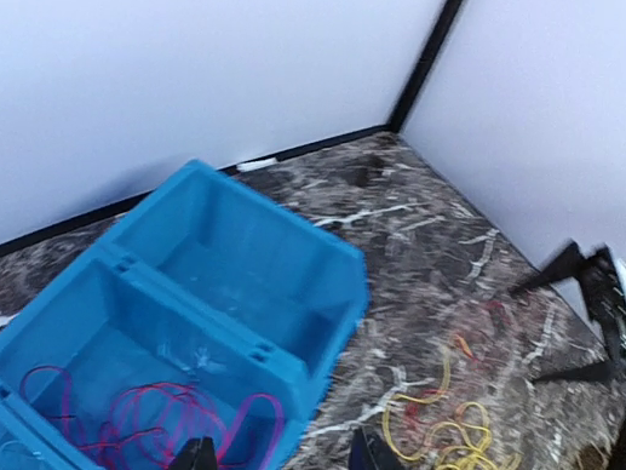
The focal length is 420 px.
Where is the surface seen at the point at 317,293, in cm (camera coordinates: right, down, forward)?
(0.6, 6.6, 46.3)

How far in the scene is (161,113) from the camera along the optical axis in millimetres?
468

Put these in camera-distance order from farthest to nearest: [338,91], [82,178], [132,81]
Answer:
[338,91] > [82,178] > [132,81]

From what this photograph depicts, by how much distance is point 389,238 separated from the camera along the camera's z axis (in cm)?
61.2

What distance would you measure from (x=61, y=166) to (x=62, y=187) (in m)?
0.033

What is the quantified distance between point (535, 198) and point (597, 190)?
12.8cm

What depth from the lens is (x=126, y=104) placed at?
42.2 cm

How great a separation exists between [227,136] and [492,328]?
477 millimetres

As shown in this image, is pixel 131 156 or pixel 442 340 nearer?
pixel 131 156

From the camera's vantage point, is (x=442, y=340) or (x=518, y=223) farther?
(x=518, y=223)

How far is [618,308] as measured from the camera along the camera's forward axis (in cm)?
23.0

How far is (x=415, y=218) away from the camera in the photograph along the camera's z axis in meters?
0.666

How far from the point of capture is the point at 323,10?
51.7 cm

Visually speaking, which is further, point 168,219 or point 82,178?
point 82,178

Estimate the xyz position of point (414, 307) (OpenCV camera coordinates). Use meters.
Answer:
(0.137, 0.095, 0.540)

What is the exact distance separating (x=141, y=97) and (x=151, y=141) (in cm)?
7.2

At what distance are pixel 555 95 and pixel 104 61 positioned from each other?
27.43 inches

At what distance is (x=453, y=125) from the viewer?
0.802m

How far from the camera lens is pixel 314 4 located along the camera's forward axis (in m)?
0.498

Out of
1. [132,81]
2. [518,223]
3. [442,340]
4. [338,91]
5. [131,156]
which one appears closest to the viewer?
[132,81]

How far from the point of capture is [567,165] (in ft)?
2.131

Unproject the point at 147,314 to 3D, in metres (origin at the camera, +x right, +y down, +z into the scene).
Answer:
(-0.144, 0.070, 0.338)

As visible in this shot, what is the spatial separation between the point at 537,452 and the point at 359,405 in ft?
0.873
